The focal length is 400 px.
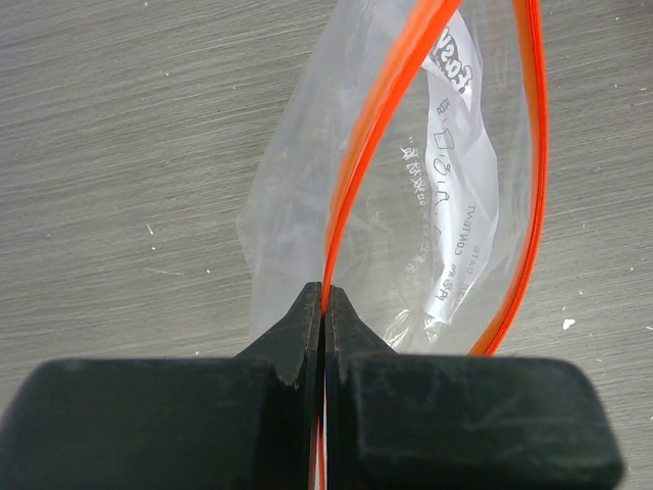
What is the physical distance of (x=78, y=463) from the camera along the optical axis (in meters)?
0.030

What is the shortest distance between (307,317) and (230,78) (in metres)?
0.318

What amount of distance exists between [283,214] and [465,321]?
0.178 meters

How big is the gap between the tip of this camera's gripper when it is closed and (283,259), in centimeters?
20.2

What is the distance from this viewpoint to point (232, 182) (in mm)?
357

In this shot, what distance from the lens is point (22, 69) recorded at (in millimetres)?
380

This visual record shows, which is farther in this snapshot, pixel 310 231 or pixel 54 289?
pixel 54 289

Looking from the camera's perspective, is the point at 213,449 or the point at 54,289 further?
the point at 54,289

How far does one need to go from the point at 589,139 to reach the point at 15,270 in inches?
20.70

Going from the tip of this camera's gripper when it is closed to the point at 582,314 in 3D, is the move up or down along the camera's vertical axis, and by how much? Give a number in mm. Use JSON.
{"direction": "down", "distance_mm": 39}

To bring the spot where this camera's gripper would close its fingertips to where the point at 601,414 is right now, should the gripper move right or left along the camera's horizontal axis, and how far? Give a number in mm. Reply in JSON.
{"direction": "right", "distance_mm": 25}

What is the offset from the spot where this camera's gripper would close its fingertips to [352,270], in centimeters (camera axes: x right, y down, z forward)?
(2.4, 0.3, 18.8)

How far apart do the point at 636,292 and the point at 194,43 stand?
43.8 centimetres

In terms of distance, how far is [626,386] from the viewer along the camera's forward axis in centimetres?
32.1

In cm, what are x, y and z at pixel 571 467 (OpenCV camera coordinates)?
(1.8, 1.6, 2.9)

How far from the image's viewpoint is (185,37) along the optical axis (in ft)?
1.202

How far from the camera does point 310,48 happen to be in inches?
13.98

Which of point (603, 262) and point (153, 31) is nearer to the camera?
point (603, 262)

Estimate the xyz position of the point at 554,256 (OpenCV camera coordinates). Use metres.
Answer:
(0.189, 0.008, 0.330)

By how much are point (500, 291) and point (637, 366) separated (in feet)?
0.403

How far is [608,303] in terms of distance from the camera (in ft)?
1.064

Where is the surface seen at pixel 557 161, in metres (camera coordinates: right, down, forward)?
(0.193, -0.071, 0.333)

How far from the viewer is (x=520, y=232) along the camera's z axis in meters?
0.334

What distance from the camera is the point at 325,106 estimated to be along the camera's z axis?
0.349 m

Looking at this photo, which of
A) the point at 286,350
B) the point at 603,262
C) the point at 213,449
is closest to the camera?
the point at 213,449

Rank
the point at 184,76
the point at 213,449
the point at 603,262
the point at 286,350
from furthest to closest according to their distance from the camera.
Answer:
the point at 184,76, the point at 603,262, the point at 286,350, the point at 213,449

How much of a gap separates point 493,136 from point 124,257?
0.343 meters
